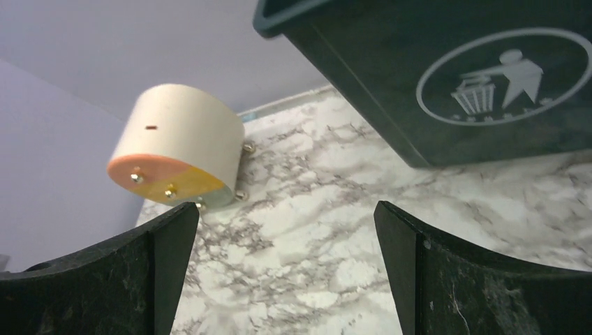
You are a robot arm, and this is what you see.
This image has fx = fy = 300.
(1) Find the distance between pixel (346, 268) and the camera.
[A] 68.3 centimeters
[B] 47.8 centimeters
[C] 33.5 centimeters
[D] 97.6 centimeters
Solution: [B] 47.8 centimeters
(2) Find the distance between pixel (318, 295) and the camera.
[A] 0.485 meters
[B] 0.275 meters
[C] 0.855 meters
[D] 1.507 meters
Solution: [A] 0.485 meters
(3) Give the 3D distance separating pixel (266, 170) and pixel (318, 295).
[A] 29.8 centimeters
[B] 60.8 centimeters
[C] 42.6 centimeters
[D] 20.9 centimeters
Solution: [A] 29.8 centimeters
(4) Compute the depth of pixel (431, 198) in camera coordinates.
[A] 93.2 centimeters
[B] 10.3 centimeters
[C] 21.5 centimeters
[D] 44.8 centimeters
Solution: [D] 44.8 centimeters
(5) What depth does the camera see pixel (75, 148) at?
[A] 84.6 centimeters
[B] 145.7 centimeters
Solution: [A] 84.6 centimeters
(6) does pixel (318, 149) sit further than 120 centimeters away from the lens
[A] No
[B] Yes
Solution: [A] No
